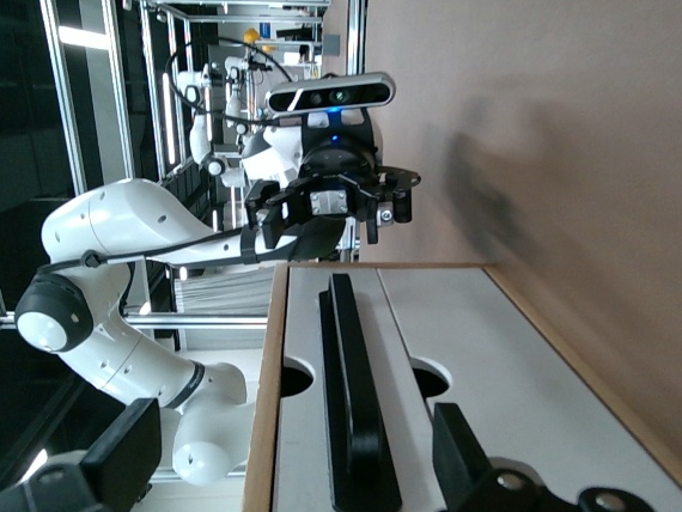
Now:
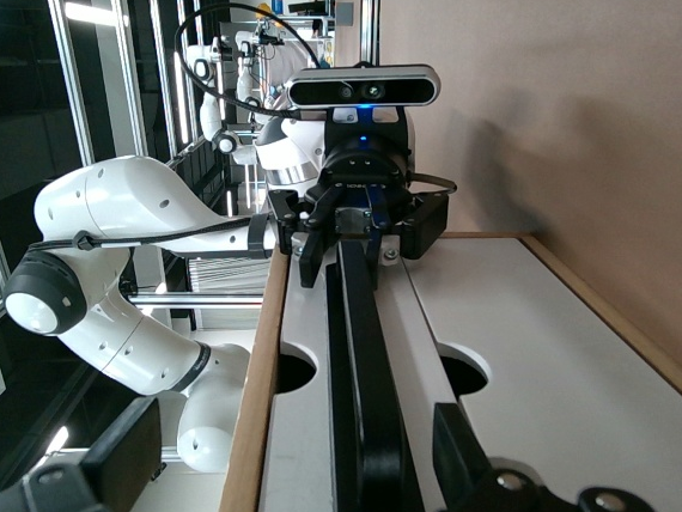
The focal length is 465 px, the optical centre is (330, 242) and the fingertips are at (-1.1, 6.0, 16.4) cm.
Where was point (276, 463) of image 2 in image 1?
[286, 447]
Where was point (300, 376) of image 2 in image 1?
[300, 384]
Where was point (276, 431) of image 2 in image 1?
[284, 425]
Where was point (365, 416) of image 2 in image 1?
[353, 409]
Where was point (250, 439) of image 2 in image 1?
[265, 430]
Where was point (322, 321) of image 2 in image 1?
[317, 339]
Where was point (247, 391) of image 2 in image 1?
[260, 391]
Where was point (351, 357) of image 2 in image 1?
[342, 366]
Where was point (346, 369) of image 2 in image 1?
[338, 376]
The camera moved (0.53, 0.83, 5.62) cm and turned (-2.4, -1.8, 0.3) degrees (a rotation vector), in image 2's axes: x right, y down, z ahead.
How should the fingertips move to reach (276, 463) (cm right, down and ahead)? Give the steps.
Match in image 1: (286, 447)
Lens distortion: small
Without the rotation = (286, 447) rotated by (2.4, 1.8, -0.3) degrees = (302, 424)
Disparity in y = 424 − 463 = -39 px
Pixels from centre = 424 − 242 = 182 px
Depth = (focal length × move down − pixels from centre × move ahead) ÷ disparity = (465 × 0.83 − 182 × 5.62) ÷ (-39) = (385.95 − 1022.84) ÷ (-39) = -636.89 ÷ (-39) = 16.3 cm
Right of the camera = (x − centre x) × depth ÷ focal length = (276 − 330) × 16.3 ÷ 465 = -1.9 cm
Down from the camera = (y − centre y) × depth ÷ focal length = (463 − 242) × 16.3 ÷ 465 = 7.7 cm
From the fingertips = (right, down, depth) − fingertips = (-1.9, 7.7, 16.3) − (-1.1, 6.0, 16.4) = (-0.8, 1.7, -0.1) cm
If I closed now, would that point be between the fingertips? no
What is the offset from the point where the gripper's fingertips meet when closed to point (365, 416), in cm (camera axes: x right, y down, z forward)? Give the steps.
Match in image 1: (353, 409)
Lens distortion: small
Without the rotation = (353, 409) rotated by (2.4, 1.8, -0.3) degrees = (368, 387)
Disparity in y = 387 − 416 = -29 px
Pixels from centre = 387 − 242 = 145 px
Depth = (focal length × move down − pixels from centre × move ahead) ÷ disparity = (465 × 0.83 − 145 × 5.62) ÷ (-29) = (385.95 − 814.9) ÷ (-29) = -428.95 ÷ (-29) = 14.8 cm
Right of the camera = (x − centre x) × depth ÷ focal length = (365 − 330) × 14.8 ÷ 465 = 1.1 cm
Down from the camera = (y − centre y) × depth ÷ focal length = (416 − 242) × 14.8 ÷ 465 = 5.5 cm
From the fingertips = (right, down, depth) − fingertips = (1.1, 5.5, 14.8) − (-1.1, 6.0, 16.4) = (2.2, -0.5, -1.6) cm
If I closed now, would that point be between the fingertips? maybe
